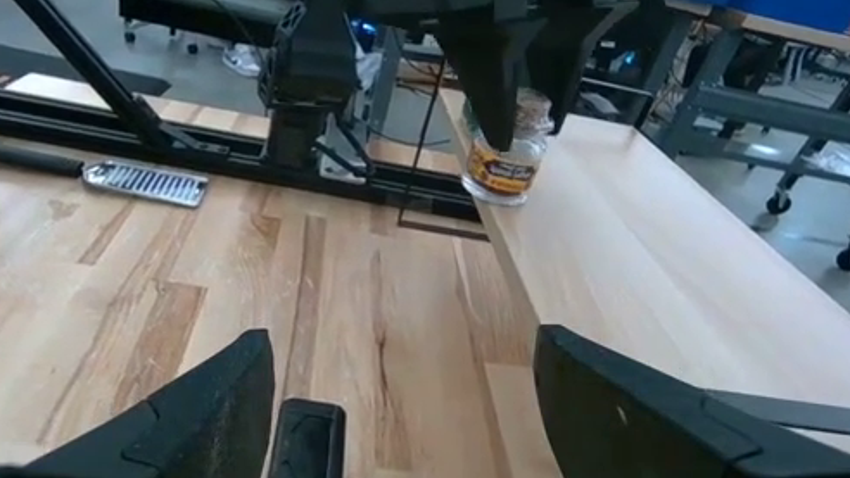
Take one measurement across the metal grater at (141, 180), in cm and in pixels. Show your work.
Physical span: about 11.5 cm
Edges: (86, 170), (203, 193)
Apparent span = sqrt((203 - 86)^2 + (193 - 170)^2) = 119 px
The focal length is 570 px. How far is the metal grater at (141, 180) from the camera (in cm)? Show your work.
Depth = focal length * physical span / apparent span = 570 * 11.5 / 119 = 55.1 cm
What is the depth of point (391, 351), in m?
0.43
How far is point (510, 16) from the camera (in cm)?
26.0
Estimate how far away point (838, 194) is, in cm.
368.6
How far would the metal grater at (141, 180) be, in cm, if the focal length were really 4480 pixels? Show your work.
Depth = focal length * physical span / apparent span = 4480 * 11.5 / 119 = 432.9 cm
